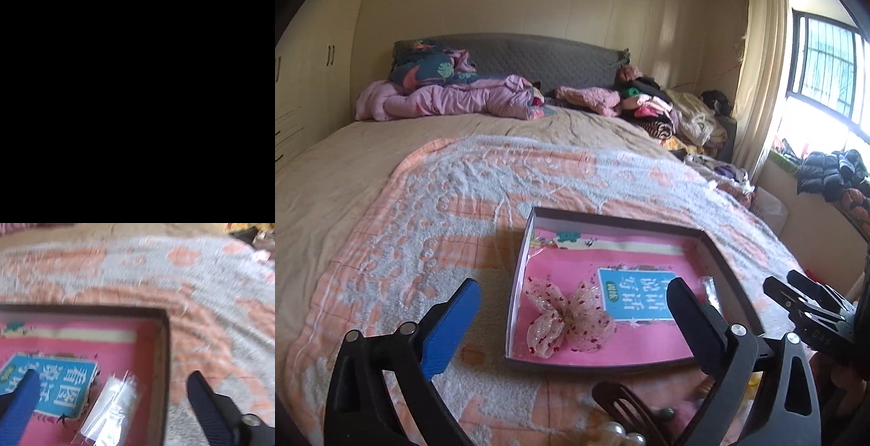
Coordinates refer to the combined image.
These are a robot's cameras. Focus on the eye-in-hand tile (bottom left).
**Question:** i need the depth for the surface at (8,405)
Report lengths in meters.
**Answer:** 0.080 m

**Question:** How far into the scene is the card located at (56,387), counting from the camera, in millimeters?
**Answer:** 234 mm

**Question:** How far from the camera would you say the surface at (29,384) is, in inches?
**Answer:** 3.9 in

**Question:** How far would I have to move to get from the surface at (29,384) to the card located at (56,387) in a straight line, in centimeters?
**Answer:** 14.5 cm

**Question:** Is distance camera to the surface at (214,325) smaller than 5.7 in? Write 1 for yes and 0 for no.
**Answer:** 0

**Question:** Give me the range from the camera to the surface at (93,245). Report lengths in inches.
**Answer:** 25.0 in

